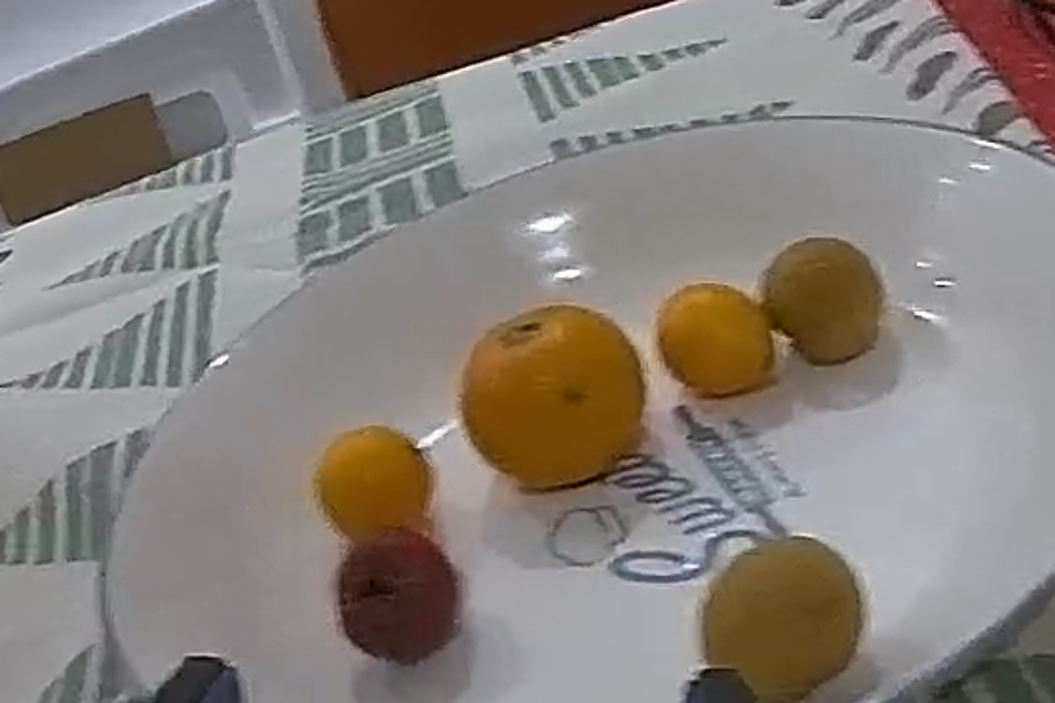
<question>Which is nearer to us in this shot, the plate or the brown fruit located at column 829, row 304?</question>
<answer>the plate</answer>
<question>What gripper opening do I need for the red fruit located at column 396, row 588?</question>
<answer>2.3 cm</answer>
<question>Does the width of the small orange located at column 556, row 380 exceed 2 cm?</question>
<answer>yes</answer>
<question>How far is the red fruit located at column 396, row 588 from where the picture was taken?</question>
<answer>25.4 cm</answer>
